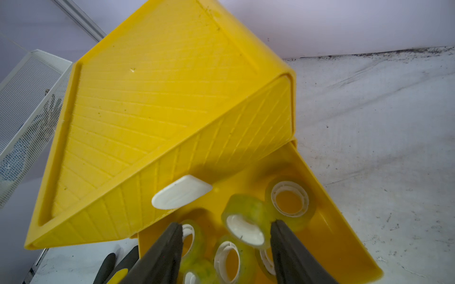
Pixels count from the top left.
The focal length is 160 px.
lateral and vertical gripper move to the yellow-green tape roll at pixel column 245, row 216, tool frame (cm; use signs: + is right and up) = [+1.7, -2.7]
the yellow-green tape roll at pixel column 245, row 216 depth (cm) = 13.4
